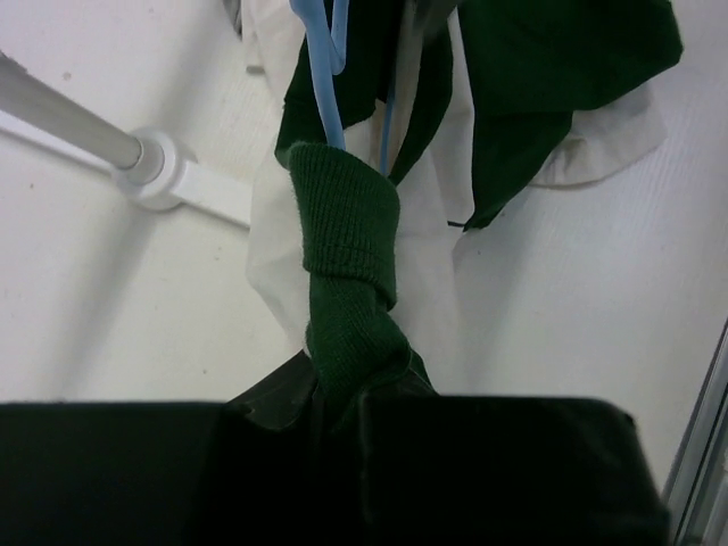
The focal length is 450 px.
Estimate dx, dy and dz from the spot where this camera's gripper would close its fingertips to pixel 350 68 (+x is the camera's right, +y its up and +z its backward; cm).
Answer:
(-0.1, 10.1, -2.8)

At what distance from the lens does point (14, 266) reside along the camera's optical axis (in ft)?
1.212

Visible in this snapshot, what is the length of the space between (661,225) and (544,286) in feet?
0.280

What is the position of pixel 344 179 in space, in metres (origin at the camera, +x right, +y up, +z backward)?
(-0.005, 0.021, -0.093)

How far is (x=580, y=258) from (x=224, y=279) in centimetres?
25.6

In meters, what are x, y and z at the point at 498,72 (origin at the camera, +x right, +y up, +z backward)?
(0.070, 0.111, -0.236)

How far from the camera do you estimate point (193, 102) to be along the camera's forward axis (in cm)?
35.1

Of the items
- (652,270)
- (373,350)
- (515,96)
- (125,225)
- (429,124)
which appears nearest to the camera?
(373,350)

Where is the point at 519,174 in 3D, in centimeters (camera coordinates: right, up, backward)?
(9.1, 6.2, -26.4)

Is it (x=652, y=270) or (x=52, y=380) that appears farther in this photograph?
(x=52, y=380)

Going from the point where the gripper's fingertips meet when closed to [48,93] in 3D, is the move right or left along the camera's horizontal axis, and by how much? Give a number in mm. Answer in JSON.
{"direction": "left", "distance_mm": 164}

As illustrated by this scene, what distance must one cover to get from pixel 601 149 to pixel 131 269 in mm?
360

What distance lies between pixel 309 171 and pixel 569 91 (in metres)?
0.219

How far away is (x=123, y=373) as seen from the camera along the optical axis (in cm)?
34.8

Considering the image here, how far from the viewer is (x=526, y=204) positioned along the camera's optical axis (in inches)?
12.05

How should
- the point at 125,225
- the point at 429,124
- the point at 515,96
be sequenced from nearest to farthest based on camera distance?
the point at 429,124, the point at 515,96, the point at 125,225

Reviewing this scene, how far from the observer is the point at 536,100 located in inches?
9.71

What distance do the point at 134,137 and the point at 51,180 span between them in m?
0.112

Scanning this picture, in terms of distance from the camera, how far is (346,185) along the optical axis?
0.304 ft

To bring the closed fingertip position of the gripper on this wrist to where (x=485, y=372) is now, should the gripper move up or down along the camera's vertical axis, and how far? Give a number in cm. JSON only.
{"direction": "down", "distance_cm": 4.8}

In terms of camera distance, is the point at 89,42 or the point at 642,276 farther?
the point at 89,42

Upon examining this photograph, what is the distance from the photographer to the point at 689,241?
288mm

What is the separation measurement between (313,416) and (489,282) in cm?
24.4

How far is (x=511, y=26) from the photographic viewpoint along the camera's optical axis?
23.5cm

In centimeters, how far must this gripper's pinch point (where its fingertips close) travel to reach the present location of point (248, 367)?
20.6

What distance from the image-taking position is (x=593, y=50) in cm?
24.4

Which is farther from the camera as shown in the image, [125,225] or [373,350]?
[125,225]
